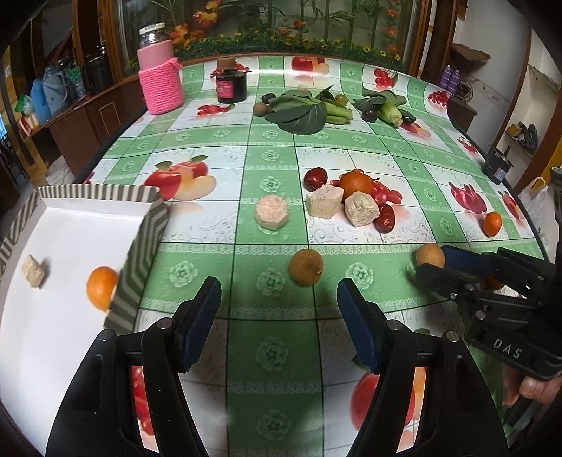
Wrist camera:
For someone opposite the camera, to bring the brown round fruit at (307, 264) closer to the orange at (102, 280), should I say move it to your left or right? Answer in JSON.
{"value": "right"}
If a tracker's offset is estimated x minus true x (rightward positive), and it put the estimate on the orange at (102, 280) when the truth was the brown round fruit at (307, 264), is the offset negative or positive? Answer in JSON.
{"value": "negative"}
